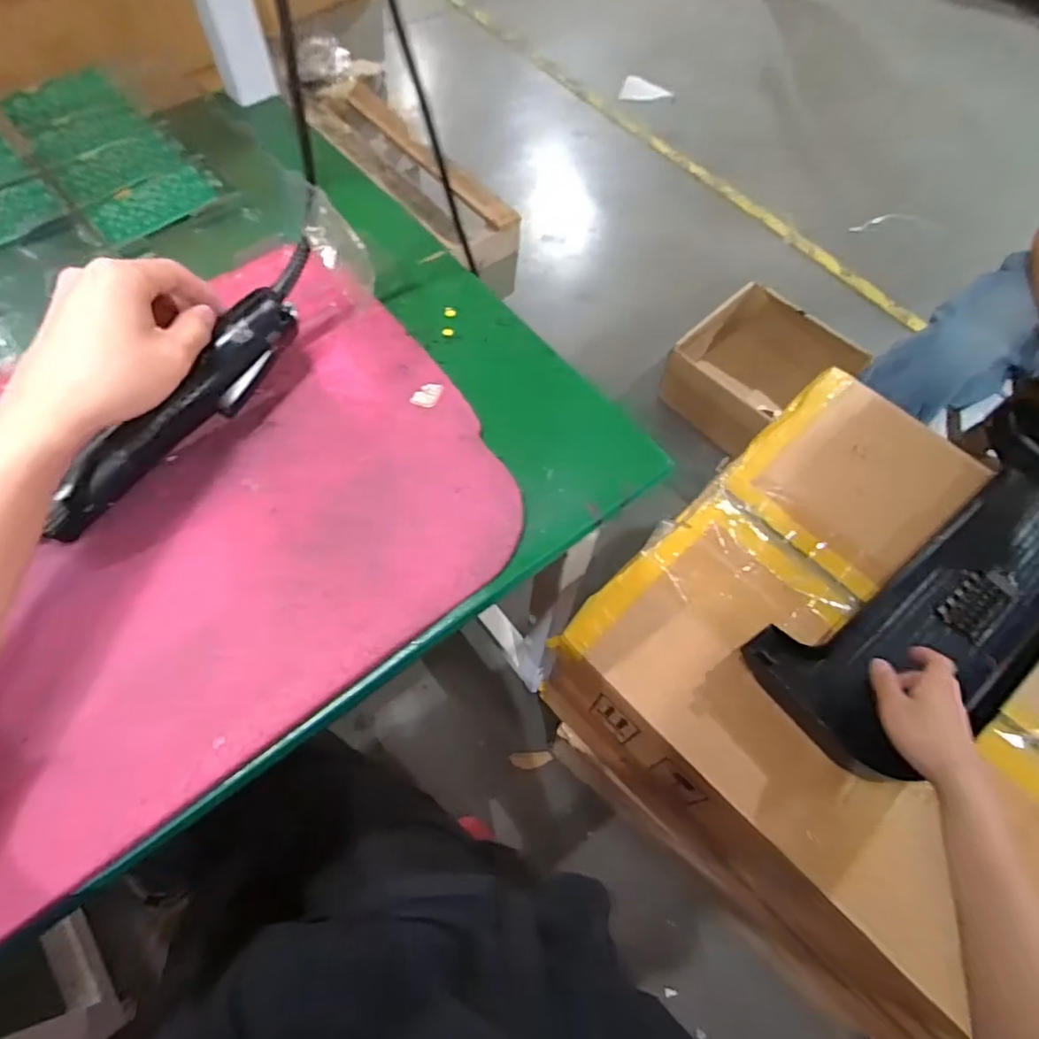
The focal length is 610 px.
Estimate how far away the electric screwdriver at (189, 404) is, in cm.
37.9
